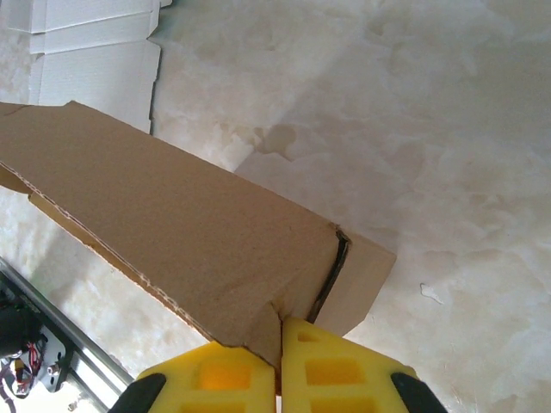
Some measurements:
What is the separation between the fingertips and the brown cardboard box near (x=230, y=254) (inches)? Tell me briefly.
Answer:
Estimated at 1.1 in.
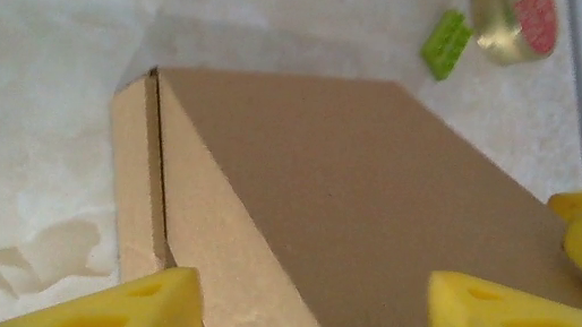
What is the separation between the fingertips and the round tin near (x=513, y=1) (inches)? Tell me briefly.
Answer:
Estimated at 15.0 in.
